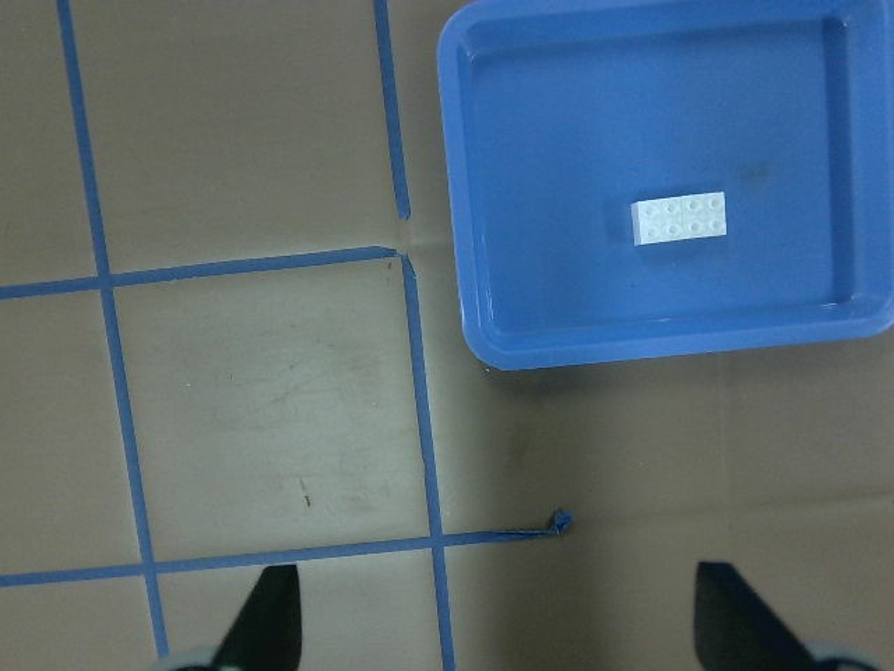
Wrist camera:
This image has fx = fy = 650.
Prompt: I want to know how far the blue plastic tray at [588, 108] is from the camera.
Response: Its depth is about 49.6 centimetres.

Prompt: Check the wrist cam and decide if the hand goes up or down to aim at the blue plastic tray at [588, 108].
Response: Up, as the camera sees it.

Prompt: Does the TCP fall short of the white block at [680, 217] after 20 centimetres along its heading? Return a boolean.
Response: true

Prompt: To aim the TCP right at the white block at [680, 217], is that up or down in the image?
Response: Go up to aim at the white block at [680, 217].

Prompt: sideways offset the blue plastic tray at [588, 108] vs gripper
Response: From here, 9.0 centimetres to the right.

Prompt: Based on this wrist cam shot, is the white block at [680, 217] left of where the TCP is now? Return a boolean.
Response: false

